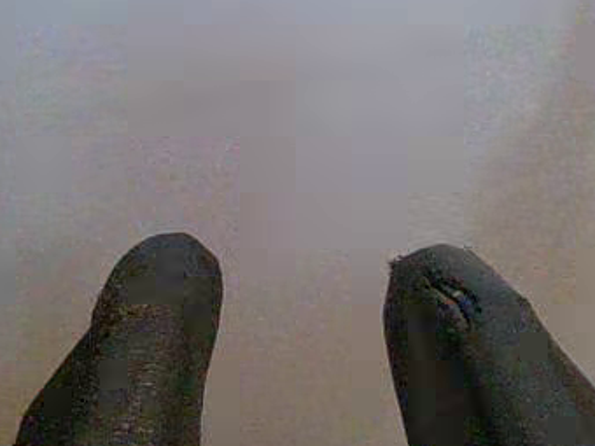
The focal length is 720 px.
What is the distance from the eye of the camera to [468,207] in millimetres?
538

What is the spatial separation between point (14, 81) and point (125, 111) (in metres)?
0.066

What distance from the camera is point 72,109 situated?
42.2cm

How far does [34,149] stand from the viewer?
0.430 m

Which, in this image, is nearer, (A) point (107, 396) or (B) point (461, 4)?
(A) point (107, 396)

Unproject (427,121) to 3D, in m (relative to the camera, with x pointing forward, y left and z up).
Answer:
(0.488, -0.086, 0.068)

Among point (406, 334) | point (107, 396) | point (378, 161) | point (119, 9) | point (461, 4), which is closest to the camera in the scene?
point (107, 396)

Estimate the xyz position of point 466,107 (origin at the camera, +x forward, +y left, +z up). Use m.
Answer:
(0.488, -0.112, 0.077)

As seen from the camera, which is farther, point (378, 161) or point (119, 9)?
point (378, 161)

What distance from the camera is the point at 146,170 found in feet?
1.504

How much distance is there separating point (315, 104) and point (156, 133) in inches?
4.03

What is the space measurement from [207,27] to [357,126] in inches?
4.83

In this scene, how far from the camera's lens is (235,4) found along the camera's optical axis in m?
0.407

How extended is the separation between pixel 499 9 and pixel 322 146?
0.137m

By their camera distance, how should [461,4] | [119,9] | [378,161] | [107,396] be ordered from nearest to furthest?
[107,396]
[119,9]
[461,4]
[378,161]

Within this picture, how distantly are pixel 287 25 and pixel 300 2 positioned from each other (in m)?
0.015

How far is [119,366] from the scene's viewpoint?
0.067m

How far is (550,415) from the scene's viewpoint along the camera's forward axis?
0.214 ft

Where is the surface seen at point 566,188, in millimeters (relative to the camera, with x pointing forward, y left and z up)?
(548, -198, 26)

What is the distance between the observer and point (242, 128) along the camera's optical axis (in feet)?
1.501

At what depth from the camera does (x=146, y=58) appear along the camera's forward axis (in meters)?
0.415

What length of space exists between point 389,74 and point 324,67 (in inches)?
1.72

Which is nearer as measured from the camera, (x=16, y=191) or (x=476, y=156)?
(x=16, y=191)
